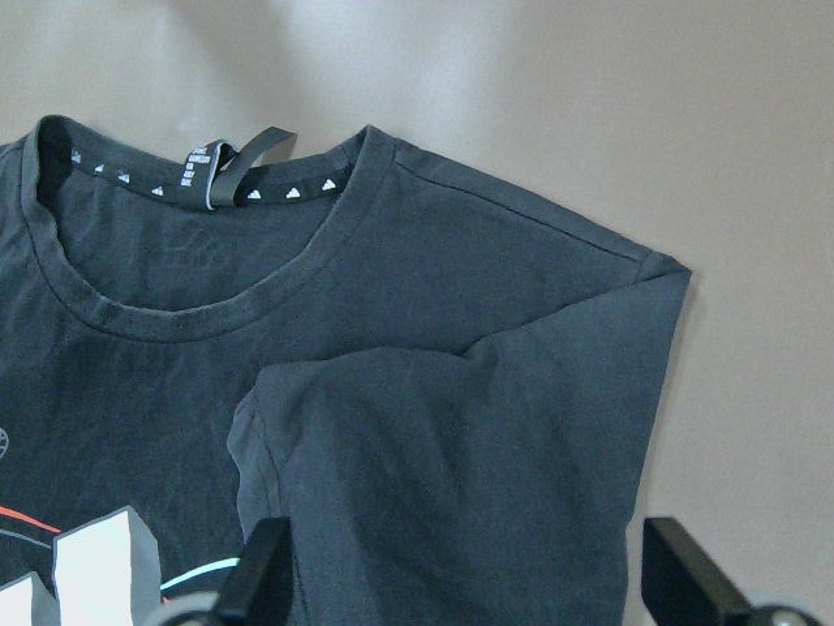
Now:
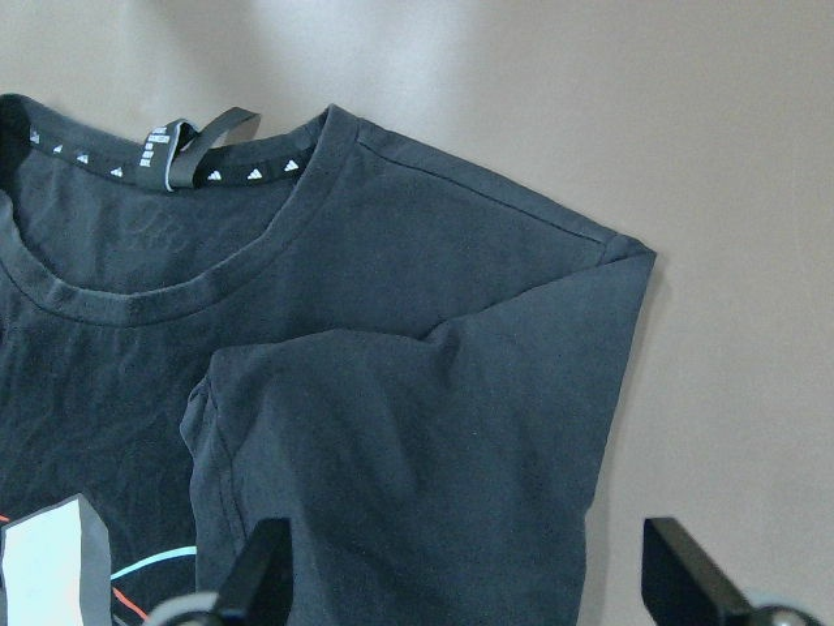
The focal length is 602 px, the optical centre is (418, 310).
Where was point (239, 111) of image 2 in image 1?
[276, 131]
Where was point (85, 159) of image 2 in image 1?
[126, 179]
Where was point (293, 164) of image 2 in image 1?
[331, 184]
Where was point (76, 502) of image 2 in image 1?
[125, 514]
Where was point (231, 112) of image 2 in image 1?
[268, 132]
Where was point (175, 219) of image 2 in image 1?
[215, 237]
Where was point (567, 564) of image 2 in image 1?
[609, 576]
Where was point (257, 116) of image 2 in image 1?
[293, 136]
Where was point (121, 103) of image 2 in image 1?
[160, 123]
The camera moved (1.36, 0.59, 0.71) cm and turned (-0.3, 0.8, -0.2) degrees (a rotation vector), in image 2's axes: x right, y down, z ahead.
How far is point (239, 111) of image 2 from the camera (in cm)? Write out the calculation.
Same point in image 1: (276, 131)
Lens distortion: small
Corrected for the turn = (276, 131) rotated by (0.3, -0.8, 0.2) degrees = (268, 126)
Parallax in x = 268 - 239 = 29 px
Pixels from centre = 268 - 418 = -150 px
Depth = (focal length * move right - pixels from centre * move ahead) / parallax = (602 * 1.36 - (-150) * 0.71) / 29 = (818.72 - (-106.5)) / 29 = 925.22 / 29 = 31.9 cm
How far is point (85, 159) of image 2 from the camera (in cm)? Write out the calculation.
Same point in image 1: (126, 179)
Lens distortion: small
Corrected for the turn = (126, 179) rotated by (0.3, -0.8, 0.2) degrees = (116, 174)
Parallax in x = 116 - 85 = 31 px
Pixels from centre = 116 - 418 = -302 px
Depth = (focal length * move right - pixels from centre * move ahead) / parallax = (602 * 1.36 - (-302) * 0.71) / 31 = (818.72 - (-214.42)) / 31 = 1033.14 / 31 = 33.3 cm
